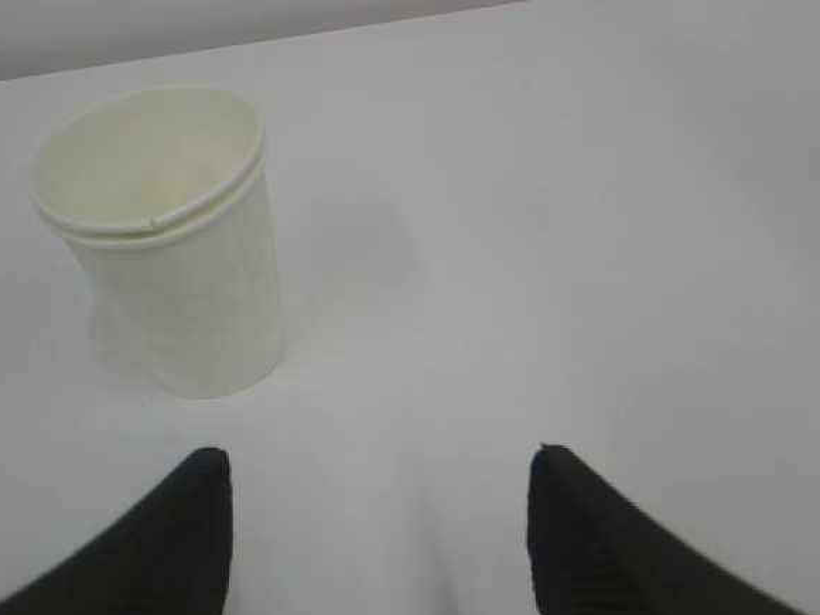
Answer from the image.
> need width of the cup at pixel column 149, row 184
0.059 meters
